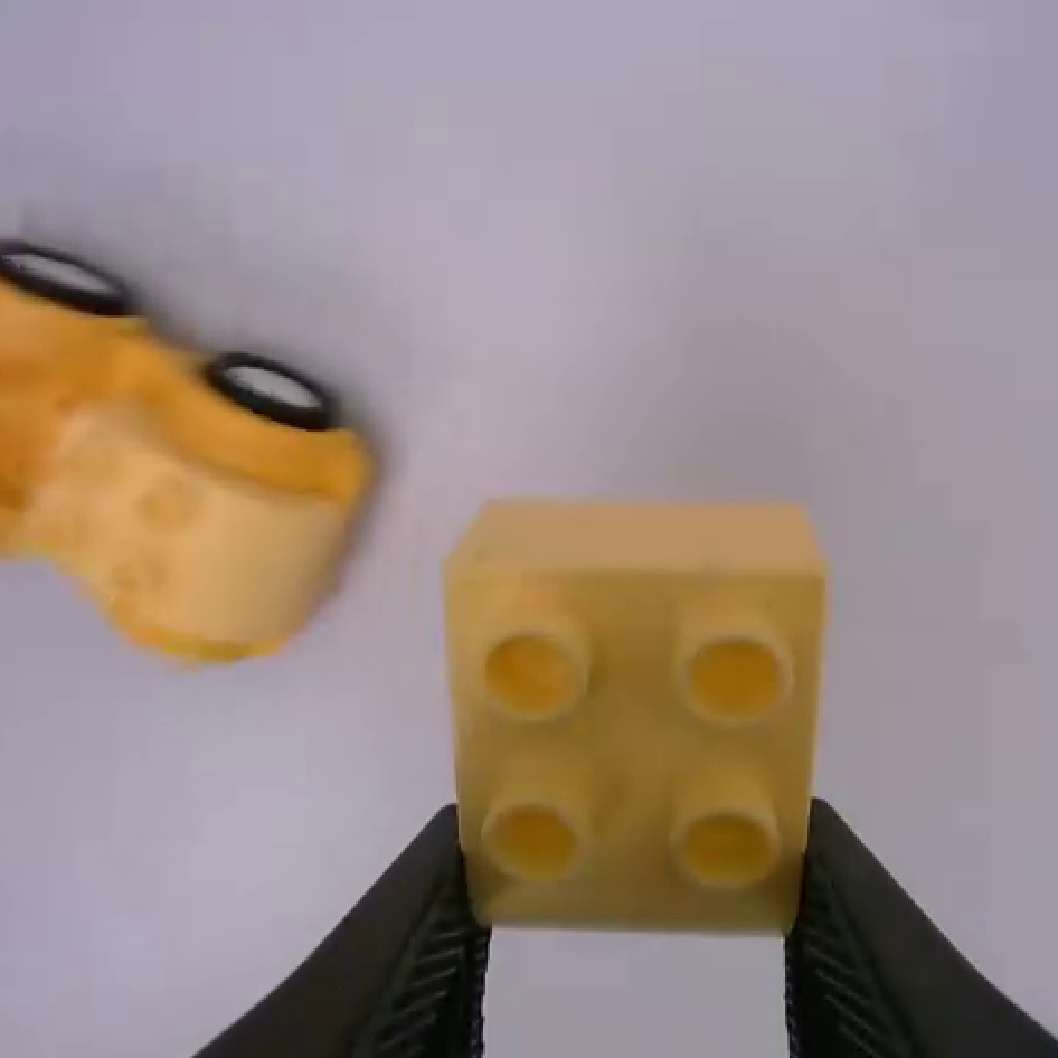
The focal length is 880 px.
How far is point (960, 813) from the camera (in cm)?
20.6
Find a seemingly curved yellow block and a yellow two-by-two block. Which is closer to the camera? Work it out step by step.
Seemingly curved yellow block: at (79, 444), depth ≈ 15.7 cm
Yellow two-by-two block: at (636, 643), depth ≈ 7.3 cm
Depths: 7.3 < 15.7
Closer to the camera: yellow two-by-two block
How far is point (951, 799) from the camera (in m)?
0.206
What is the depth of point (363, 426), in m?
0.192
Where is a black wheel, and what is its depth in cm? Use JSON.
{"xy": [63, 280], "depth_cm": 17.4}
